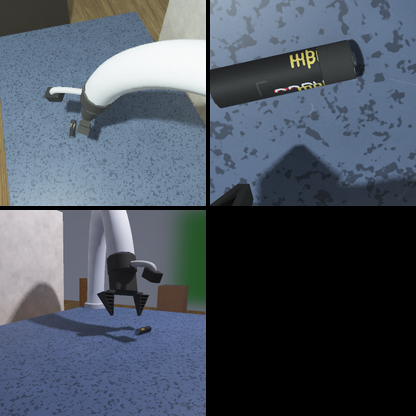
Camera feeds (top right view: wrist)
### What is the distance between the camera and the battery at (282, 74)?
Approximately 11.7 centimeters.

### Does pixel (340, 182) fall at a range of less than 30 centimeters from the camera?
Yes.

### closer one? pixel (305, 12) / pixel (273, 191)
Pixel (305, 12).

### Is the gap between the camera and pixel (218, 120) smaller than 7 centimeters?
No.

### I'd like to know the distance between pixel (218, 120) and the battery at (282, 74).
Approximately 3.8 centimeters.

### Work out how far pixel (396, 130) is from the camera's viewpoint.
Approximately 13.8 centimeters.

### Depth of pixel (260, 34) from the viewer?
Approximately 12.7 centimeters.

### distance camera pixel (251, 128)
Approximately 13.9 centimeters.

